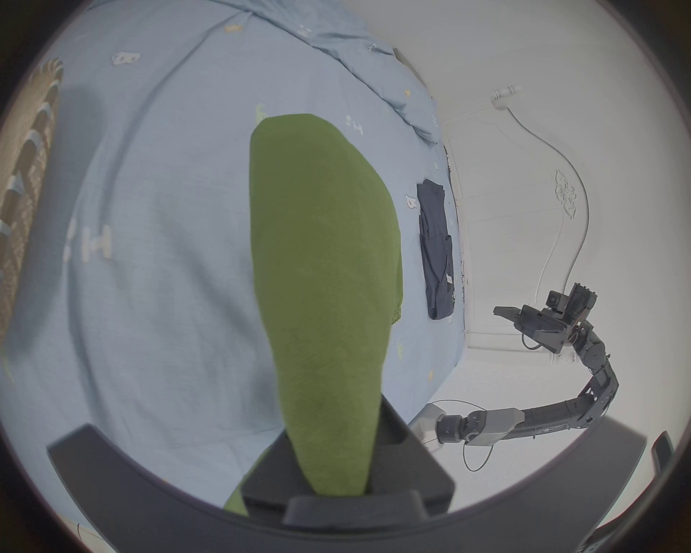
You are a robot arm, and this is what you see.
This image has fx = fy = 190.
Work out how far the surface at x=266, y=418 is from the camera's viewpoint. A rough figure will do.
about 17 cm
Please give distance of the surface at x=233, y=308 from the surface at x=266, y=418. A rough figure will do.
about 13 cm
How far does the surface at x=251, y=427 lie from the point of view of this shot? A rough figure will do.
about 15 cm
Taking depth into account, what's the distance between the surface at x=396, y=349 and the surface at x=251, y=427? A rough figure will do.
about 28 cm
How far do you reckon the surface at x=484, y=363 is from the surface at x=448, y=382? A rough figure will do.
about 26 cm
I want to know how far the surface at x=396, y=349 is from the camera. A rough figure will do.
about 35 cm
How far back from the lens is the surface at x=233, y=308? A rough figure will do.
about 16 cm
